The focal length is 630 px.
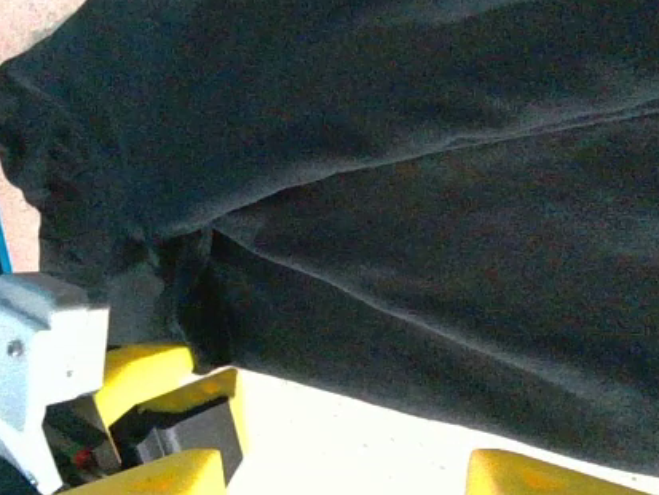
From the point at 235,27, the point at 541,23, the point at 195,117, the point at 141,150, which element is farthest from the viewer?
the point at 141,150

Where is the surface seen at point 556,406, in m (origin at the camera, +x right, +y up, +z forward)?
(0.073, -0.051, 0.200)

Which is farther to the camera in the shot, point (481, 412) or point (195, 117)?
point (195, 117)

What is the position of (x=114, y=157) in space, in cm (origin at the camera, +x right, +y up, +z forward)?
(-12.9, 5.4, 37.4)

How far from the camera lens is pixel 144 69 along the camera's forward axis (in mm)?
335

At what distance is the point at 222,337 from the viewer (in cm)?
33.2

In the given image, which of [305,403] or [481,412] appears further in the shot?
[305,403]

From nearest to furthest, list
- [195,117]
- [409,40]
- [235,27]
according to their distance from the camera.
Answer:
[409,40]
[235,27]
[195,117]

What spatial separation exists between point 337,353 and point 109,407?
10.0 cm

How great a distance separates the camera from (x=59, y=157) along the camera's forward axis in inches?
16.96

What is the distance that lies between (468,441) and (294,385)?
0.106 meters

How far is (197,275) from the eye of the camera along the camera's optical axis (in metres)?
0.326

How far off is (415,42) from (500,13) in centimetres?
3.2

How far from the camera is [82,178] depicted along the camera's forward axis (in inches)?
16.43

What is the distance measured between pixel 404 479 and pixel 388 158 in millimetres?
142

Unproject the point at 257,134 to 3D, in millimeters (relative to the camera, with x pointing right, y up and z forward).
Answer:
(-32, 50, 279)

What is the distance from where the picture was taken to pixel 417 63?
20.9 centimetres

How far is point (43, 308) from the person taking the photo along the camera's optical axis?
226 millimetres

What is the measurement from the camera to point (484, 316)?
212 mm

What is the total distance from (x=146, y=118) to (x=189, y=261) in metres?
0.084

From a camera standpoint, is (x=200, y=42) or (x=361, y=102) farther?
(x=200, y=42)

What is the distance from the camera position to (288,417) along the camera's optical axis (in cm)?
33.0

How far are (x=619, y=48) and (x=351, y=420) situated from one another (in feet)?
0.641
